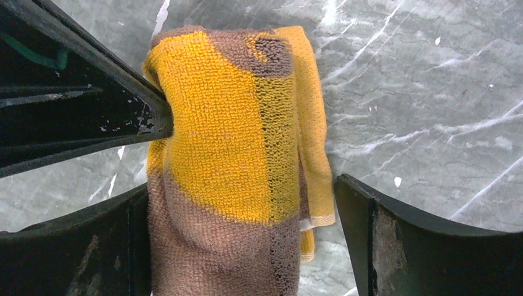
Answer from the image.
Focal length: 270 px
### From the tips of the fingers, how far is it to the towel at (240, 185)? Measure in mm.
About 41 millimetres from the towel at (240, 185).

